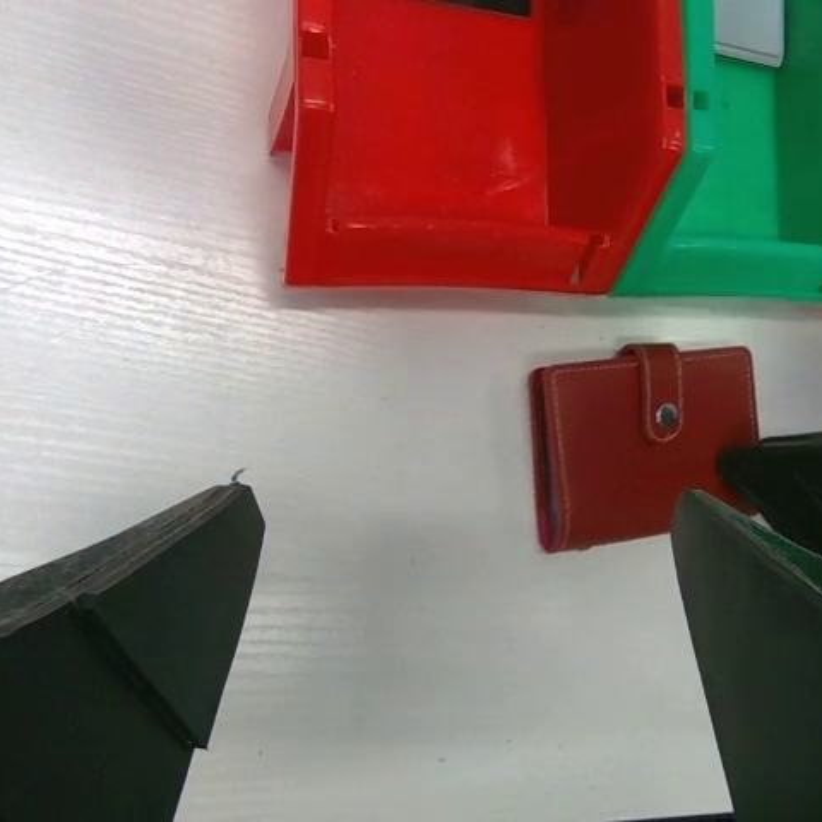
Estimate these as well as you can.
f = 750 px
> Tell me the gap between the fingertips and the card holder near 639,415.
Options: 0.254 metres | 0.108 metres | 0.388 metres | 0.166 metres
0.166 metres
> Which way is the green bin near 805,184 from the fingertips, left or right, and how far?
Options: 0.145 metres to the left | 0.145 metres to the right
0.145 metres to the right
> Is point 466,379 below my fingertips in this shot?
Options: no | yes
no
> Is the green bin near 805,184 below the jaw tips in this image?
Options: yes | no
no
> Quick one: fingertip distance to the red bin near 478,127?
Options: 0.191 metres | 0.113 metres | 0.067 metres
0.191 metres
